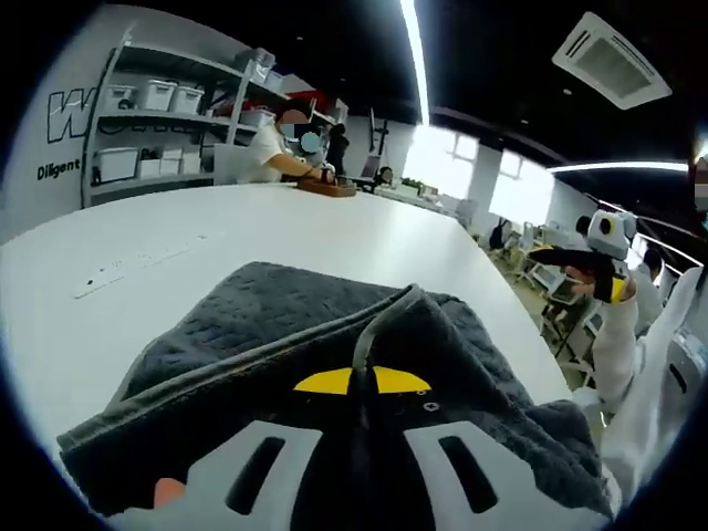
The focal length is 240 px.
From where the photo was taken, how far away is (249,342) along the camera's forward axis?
0.557 feet

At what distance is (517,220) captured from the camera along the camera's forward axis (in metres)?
5.253

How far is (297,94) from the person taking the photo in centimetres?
346.4

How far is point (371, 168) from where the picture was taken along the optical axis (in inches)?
83.15

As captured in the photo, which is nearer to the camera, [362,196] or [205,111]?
[362,196]

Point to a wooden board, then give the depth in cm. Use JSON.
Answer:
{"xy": [326, 188], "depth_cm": 118.0}

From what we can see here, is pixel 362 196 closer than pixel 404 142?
Yes

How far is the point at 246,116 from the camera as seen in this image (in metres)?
2.226

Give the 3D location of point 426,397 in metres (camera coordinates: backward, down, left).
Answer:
(-0.079, 0.053, -0.027)

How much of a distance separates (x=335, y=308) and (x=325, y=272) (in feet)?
0.317

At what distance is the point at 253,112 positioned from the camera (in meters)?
2.201

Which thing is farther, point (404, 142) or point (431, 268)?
point (404, 142)

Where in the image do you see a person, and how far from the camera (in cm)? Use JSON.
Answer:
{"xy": [277, 144], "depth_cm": 120.3}

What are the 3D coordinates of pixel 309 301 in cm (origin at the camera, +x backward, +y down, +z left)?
(-25.0, 4.0, 5.3)

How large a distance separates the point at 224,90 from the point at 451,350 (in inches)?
134.09

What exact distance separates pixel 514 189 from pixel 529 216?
842 mm

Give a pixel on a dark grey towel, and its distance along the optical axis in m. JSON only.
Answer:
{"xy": [277, 321], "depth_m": 0.205}

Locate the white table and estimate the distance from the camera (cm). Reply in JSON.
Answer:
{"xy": [221, 221], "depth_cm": 45.2}

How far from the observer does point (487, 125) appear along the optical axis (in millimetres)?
4102

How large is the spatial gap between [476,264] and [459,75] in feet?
12.715

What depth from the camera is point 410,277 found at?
1.297 feet
